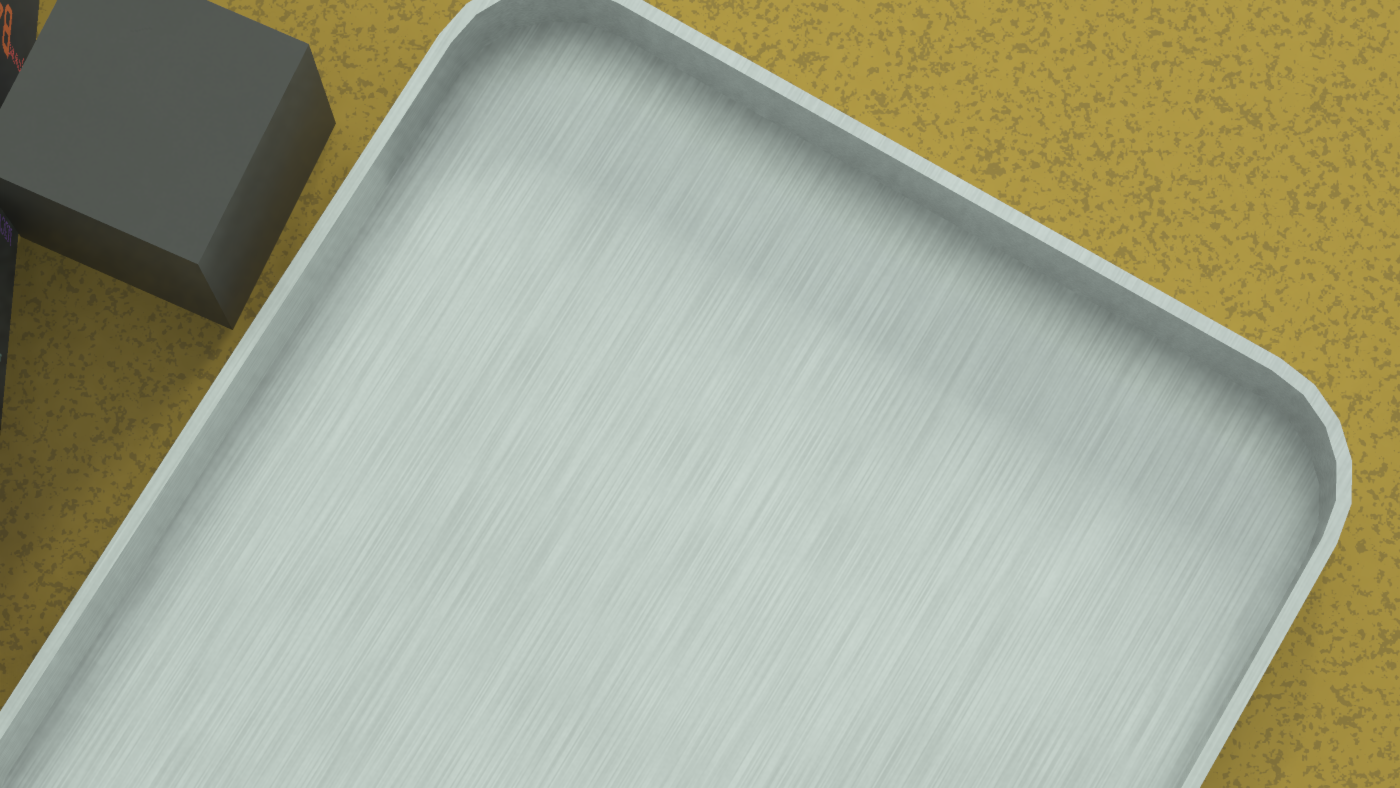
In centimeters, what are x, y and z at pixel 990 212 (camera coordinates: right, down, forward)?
(5.4, -3.4, 64.6)

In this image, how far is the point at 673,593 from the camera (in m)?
0.65

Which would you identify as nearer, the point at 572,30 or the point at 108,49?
the point at 108,49

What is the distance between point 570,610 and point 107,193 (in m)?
0.12

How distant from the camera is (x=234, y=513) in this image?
65.2 centimetres

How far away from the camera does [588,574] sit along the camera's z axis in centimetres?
64.9

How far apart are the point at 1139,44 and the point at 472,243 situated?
0.14 m

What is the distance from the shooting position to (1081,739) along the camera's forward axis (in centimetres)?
64.1

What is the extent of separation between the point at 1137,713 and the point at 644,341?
11.6cm

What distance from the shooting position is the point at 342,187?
0.65 meters

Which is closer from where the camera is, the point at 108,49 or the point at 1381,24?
the point at 108,49

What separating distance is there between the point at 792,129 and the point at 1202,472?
0.10 m

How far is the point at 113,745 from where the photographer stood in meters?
0.64

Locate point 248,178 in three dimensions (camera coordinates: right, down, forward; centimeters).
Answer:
(-8.2, -3.9, 62.8)

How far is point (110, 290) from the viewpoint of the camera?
26.22 inches

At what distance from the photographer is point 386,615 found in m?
0.65

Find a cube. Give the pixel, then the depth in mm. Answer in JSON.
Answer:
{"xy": [162, 145], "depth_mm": 625}
